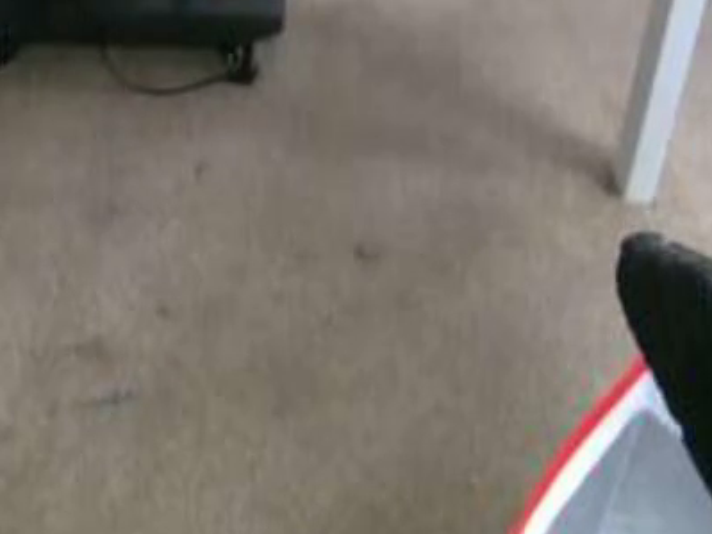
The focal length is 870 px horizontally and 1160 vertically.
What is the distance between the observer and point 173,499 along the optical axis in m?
0.650

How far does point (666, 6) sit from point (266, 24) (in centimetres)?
42.4

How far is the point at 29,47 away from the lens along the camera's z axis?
1.089m

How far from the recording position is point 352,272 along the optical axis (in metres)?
0.851

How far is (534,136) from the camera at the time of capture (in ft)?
3.397

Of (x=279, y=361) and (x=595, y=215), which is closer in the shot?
(x=279, y=361)

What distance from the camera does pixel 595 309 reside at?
840 mm

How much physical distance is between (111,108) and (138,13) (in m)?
0.093

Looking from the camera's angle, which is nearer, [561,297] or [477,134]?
[561,297]

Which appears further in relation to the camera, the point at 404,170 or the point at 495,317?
the point at 404,170

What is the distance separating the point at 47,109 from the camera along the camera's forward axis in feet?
3.266

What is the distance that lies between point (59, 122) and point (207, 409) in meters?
0.408

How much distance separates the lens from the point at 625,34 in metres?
1.211

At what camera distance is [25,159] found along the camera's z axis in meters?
0.927

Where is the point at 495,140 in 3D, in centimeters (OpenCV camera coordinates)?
(15.3, -10.7, 102.5)

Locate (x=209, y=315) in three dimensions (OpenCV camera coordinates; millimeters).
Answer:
(-134, 34, 796)

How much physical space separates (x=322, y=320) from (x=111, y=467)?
0.224 meters

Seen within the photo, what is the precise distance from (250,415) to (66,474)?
0.153m

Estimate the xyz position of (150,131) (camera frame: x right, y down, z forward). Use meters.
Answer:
(-0.236, -0.117, 0.984)

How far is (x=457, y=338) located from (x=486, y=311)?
1.73 inches

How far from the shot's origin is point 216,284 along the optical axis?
0.823 metres
